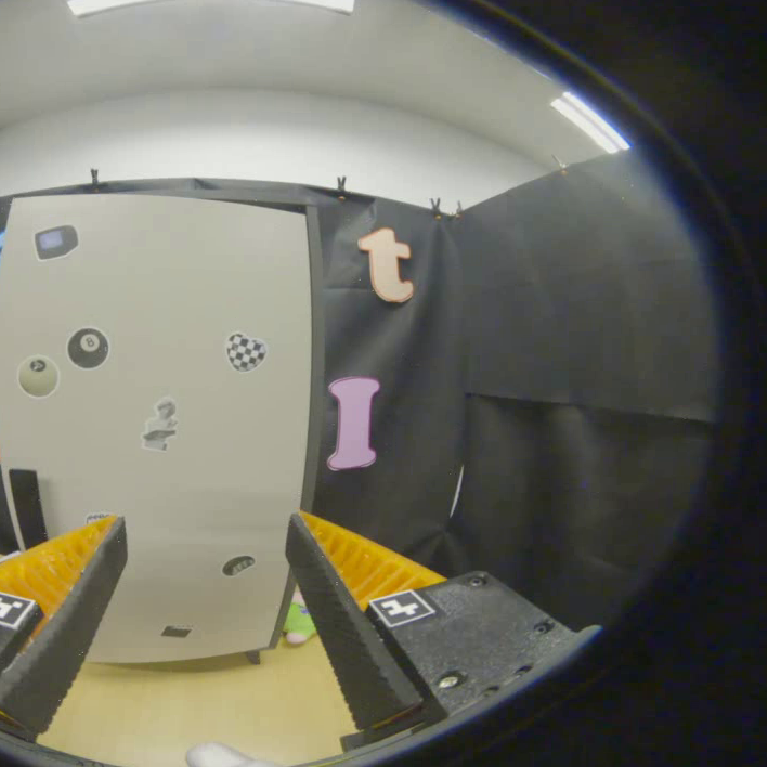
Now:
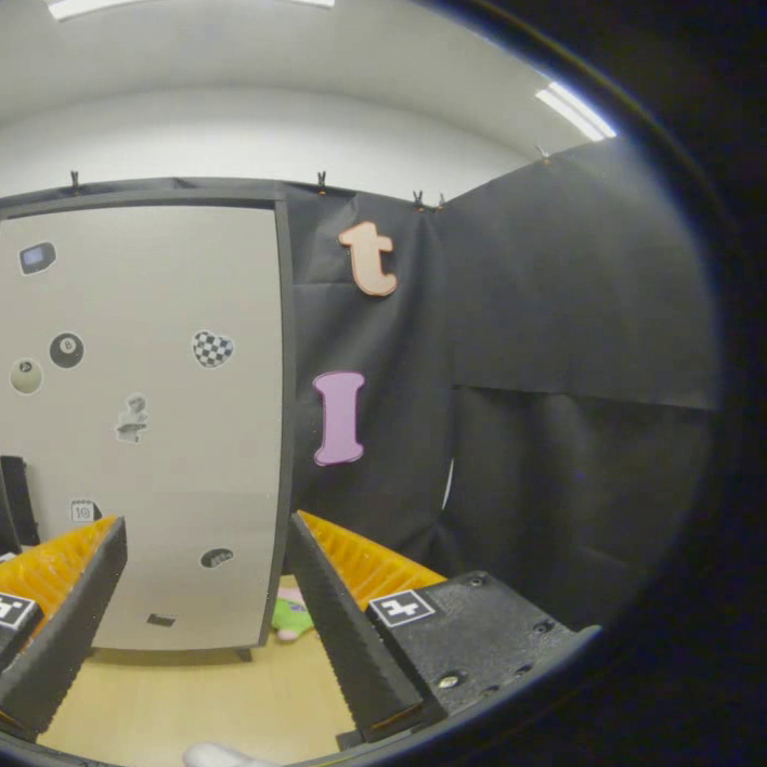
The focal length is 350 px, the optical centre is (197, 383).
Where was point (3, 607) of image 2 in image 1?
on the gripper
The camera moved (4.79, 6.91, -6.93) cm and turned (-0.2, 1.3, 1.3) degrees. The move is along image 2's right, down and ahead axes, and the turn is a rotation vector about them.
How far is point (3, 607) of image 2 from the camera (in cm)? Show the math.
In image 1: it moves with the camera, so can't triangulate
Depth by eye ≈ 6.0 cm
